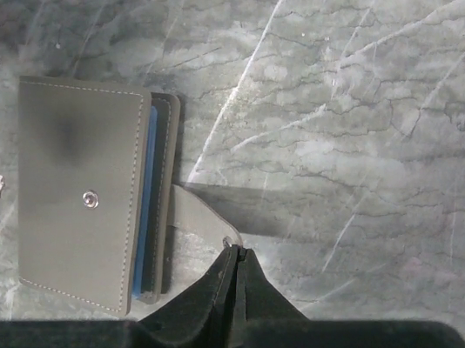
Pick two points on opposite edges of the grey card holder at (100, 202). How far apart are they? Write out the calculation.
Actual size ≈ 10.1 cm
Edge pixels: (129, 86), (129, 309)
Size in pixels = 309 - 86 = 223 px
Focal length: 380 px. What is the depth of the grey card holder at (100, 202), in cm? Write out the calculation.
Depth = focal length × actual size / size in pixels = 380 × 10.1 / 223 = 17.2 cm
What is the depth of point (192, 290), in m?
0.098
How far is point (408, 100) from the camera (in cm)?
15.8
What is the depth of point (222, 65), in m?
0.171
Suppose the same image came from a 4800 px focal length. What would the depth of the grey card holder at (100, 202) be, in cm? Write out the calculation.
Depth = focal length × actual size / size in pixels = 4800 × 10.1 / 223 = 217.4 cm
